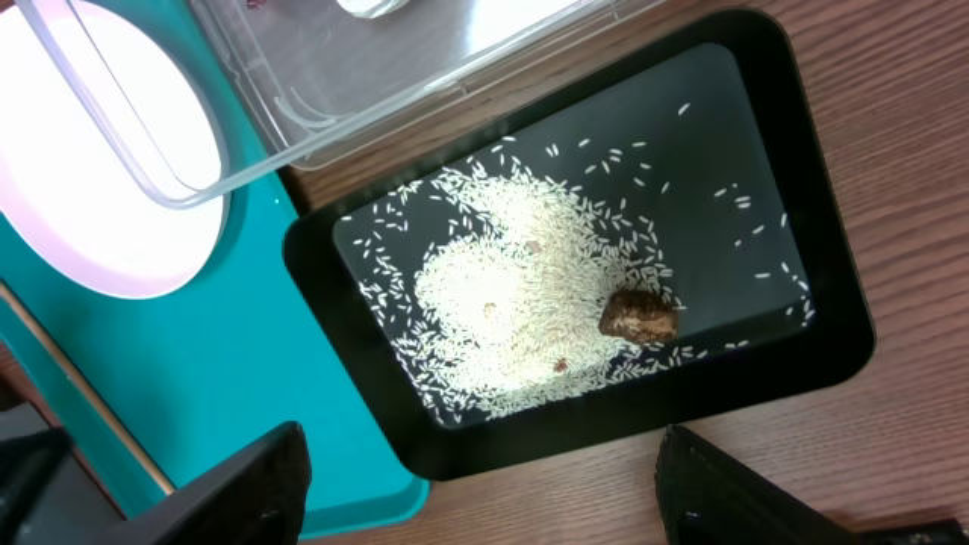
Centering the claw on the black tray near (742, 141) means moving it 132 mm to the right and 28 mm up.
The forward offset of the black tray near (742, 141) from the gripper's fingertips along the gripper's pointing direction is 182 mm.
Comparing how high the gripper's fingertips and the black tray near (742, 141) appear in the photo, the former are lower.
